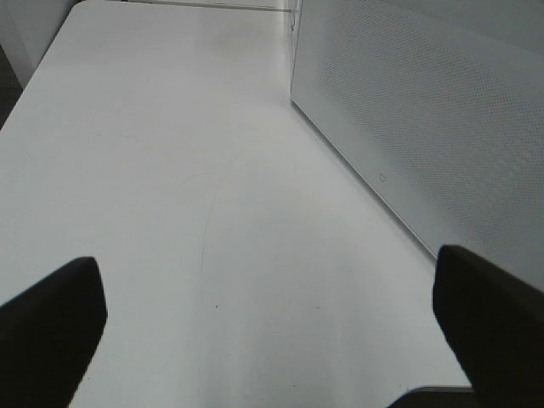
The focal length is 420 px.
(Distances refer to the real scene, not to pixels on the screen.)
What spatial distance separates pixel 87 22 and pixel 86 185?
324 mm

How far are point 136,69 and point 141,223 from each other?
0.257 meters

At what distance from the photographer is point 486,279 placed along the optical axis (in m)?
0.097

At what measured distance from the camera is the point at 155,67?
58.0 centimetres

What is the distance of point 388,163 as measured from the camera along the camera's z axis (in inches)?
16.42

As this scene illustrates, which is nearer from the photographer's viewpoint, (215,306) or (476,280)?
(476,280)

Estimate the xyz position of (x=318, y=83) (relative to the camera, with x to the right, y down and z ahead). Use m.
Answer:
(0.054, -0.115, 0.475)

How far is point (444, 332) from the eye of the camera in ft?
0.385

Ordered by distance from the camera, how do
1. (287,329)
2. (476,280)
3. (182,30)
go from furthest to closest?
1. (182,30)
2. (287,329)
3. (476,280)

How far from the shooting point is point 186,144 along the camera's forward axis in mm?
491

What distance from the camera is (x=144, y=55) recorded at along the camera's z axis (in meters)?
0.596

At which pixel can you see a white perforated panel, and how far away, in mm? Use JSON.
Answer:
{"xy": [425, 111], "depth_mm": 347}

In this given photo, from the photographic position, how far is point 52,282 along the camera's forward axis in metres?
0.100

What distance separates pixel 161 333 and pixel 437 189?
10.42 inches

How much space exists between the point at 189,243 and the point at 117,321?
9.2cm

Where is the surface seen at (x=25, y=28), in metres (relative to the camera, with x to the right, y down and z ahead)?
(-0.309, -0.198, 0.534)

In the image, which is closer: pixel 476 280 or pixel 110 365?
pixel 476 280

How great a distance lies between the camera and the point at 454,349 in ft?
0.371
